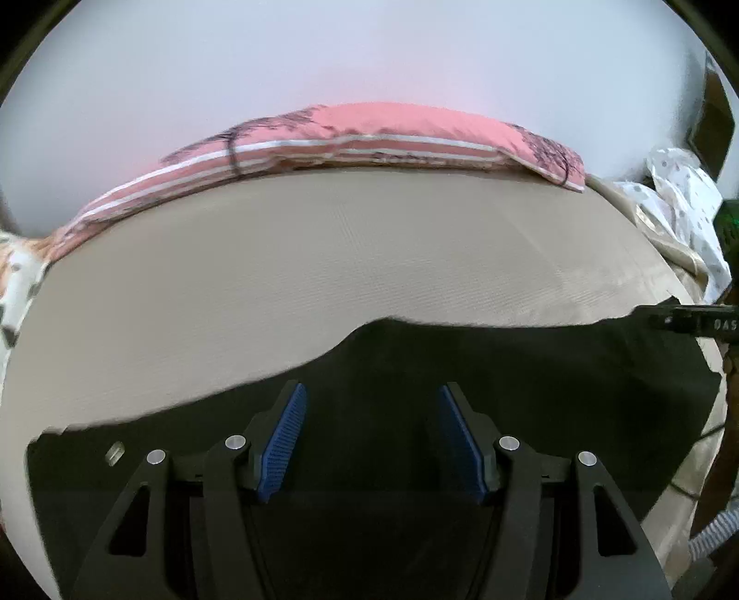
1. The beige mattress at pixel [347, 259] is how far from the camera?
~25.4 centimeters
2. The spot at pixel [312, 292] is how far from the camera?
~22.9 centimeters
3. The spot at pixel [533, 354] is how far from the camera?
~19.1 centimeters
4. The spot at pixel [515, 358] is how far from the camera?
~18.9 centimeters
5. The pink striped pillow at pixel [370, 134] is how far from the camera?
~31.8 centimeters
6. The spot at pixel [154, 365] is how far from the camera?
~17.7 centimeters
